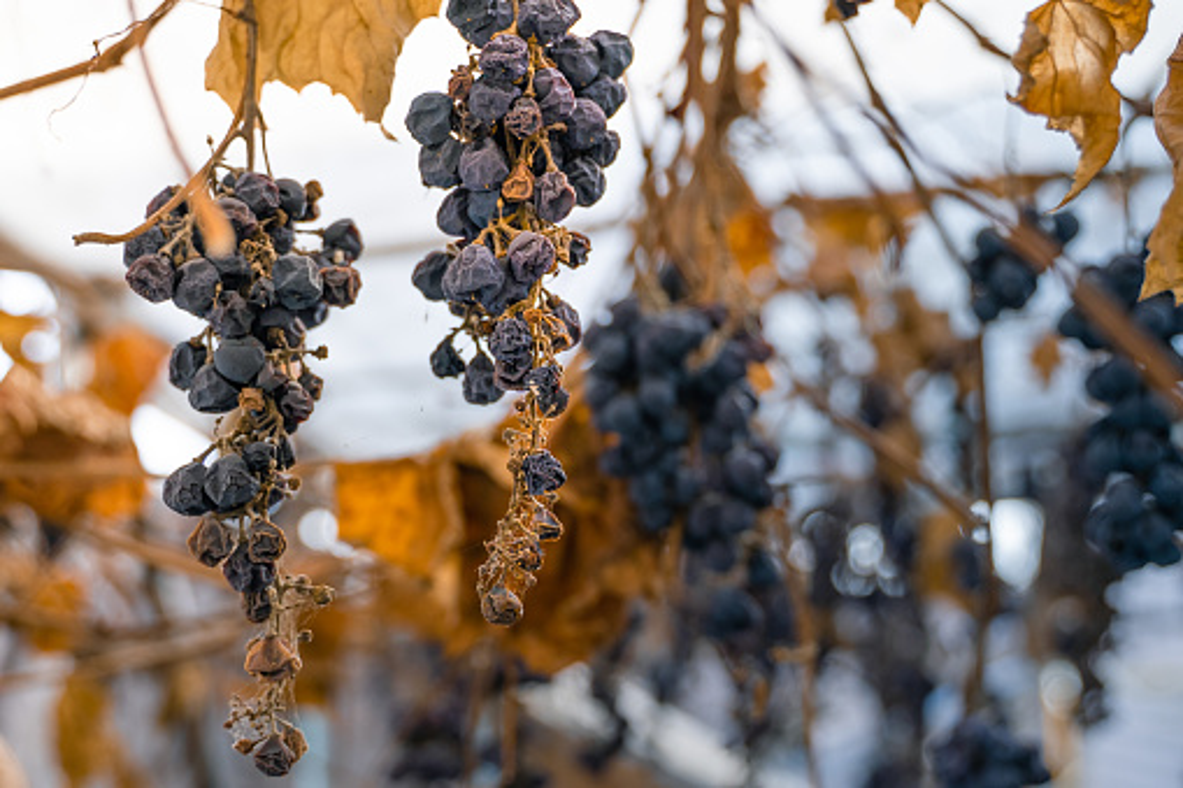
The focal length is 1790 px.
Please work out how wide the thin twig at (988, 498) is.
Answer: 0.6 centimeters
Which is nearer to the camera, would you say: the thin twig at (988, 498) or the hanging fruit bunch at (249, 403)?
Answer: the hanging fruit bunch
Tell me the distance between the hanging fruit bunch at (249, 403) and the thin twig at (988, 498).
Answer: 37.1 centimeters
